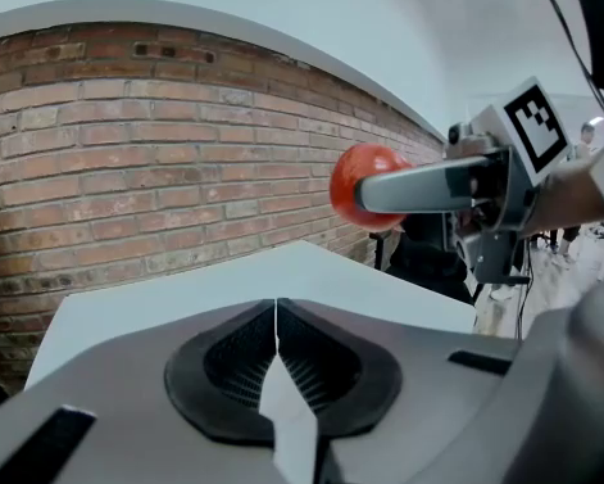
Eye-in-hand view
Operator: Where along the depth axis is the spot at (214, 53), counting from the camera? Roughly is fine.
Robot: 36 cm
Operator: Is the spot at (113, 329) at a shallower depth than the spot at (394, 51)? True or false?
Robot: true
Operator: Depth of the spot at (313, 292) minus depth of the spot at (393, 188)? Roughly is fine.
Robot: 36 cm
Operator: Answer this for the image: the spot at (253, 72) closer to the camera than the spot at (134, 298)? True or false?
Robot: false
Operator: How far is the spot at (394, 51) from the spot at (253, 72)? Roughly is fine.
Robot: 91 cm
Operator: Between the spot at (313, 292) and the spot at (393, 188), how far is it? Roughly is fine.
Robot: 39 cm
